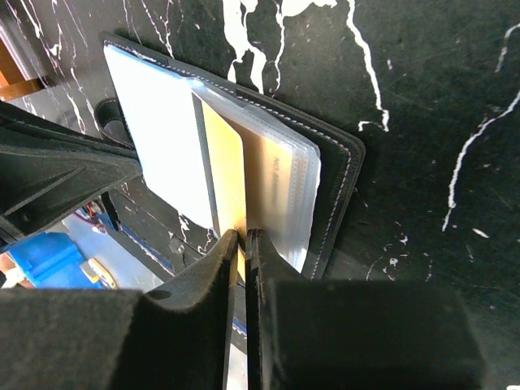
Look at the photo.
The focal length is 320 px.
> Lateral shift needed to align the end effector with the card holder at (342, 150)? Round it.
Right 4 cm
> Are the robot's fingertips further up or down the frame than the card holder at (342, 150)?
Down
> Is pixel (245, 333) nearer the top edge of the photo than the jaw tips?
No
